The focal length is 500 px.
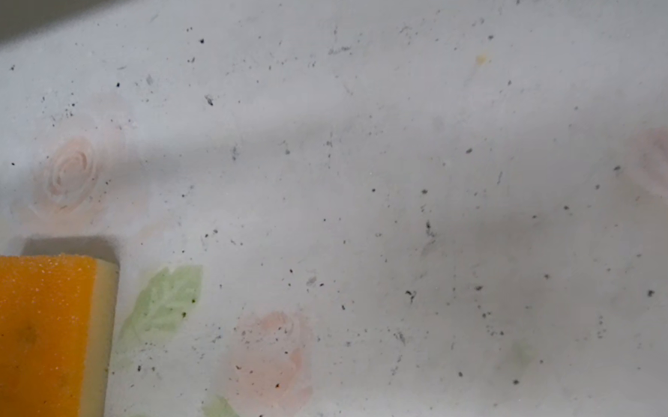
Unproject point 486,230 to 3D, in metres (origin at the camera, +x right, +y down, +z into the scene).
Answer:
(0.061, 0.010, 0.201)

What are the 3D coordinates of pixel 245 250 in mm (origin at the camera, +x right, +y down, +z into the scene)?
(-40, 20, 233)

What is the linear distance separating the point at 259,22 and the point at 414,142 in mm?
100

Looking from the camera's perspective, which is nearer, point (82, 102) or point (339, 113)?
point (339, 113)

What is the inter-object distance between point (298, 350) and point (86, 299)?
10.3 cm

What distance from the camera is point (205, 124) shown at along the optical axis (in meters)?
0.260

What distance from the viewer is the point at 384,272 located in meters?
0.209

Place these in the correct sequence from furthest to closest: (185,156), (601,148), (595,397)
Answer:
1. (185,156)
2. (601,148)
3. (595,397)

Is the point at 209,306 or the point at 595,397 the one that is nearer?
the point at 595,397

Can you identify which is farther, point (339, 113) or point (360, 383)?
point (339, 113)

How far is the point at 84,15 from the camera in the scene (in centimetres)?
30.8

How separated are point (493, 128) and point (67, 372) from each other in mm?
210

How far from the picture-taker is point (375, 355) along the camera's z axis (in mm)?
200

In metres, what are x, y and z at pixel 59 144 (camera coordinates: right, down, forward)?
(-0.148, -0.029, 0.289)

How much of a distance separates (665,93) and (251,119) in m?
0.170

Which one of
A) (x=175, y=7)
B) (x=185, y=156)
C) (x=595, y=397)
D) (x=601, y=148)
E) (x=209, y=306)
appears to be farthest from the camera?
(x=175, y=7)

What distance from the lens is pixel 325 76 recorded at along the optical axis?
24.6 centimetres

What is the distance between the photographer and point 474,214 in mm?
204

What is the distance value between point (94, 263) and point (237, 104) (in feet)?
0.319

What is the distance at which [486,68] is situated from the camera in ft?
0.725

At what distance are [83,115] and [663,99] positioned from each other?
0.272 metres

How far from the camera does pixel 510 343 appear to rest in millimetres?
185

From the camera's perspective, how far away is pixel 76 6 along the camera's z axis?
0.312m
